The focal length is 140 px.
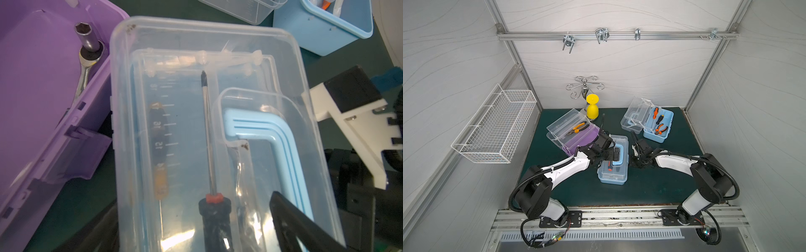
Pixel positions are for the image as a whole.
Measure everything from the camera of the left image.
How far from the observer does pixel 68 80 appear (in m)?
0.174

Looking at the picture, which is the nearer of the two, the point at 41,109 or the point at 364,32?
the point at 41,109

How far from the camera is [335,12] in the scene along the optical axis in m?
0.282

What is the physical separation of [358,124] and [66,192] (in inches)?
11.76

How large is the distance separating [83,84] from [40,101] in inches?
1.89

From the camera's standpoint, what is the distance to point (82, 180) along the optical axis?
0.164 meters

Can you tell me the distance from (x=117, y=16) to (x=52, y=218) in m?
0.211

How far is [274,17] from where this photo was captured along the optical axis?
269mm

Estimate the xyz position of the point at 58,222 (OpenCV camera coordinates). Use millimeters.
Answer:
(-154, 101, 153)

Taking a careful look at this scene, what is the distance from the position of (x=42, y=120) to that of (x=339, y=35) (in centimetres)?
46.3

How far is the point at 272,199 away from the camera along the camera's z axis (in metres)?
0.095

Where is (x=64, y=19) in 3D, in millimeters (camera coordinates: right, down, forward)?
(-176, -126, 181)

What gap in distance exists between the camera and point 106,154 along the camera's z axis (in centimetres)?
17.4

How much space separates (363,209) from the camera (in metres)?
0.131

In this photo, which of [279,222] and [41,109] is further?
[41,109]

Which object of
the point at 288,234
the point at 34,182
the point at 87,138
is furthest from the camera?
the point at 87,138

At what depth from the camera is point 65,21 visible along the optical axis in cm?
18.2
